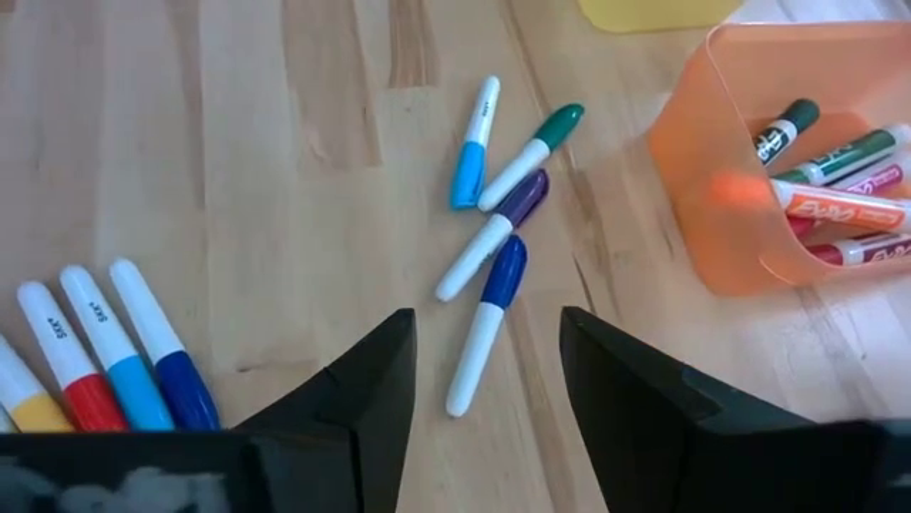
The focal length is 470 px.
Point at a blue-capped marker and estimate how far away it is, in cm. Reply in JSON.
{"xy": [504, 280], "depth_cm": 21.7}
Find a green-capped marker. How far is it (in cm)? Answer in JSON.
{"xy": [555, 130], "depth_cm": 25.5}
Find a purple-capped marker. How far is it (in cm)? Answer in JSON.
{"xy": [527, 197], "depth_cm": 23.6}
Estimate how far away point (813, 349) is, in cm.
23.9
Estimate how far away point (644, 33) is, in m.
0.31
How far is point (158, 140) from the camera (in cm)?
22.7
